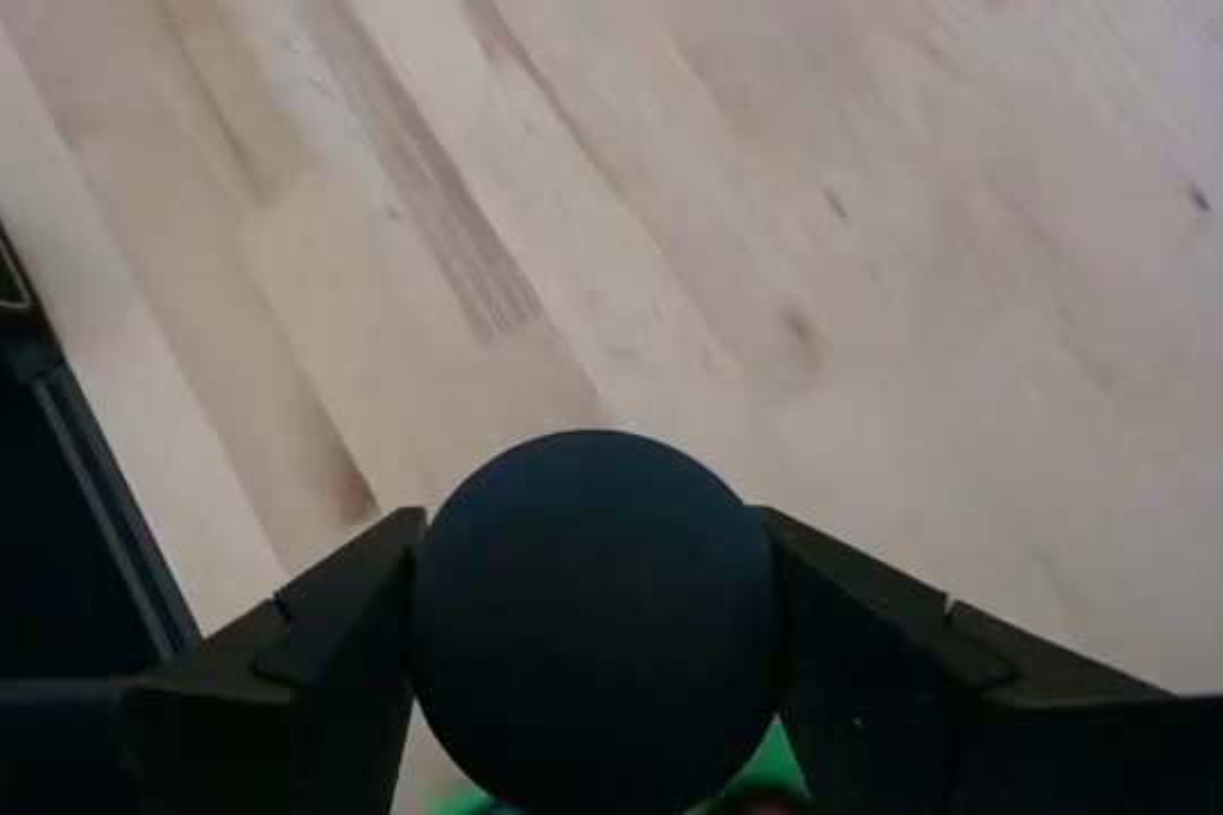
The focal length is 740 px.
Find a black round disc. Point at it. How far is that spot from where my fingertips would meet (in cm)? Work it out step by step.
Where the fingertips would meet: at (580, 538), depth ≈ 10.9 cm
Black round disc: at (594, 603), depth ≈ 8.1 cm
Forward = object depth − fingertip depth = 8.1 − 10.9 = -2.8 cm
Right of the fingertips ≈ -0.1 cm
Down from the fingertips ≈ 0.2 cm
Total distance = √(forward² + right² + down²) = √((-2.8)² + (-0.1)² + 0.2²) = 2.8 cm
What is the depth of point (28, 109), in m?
0.336
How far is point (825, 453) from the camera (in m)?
0.262
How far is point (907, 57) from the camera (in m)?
0.264
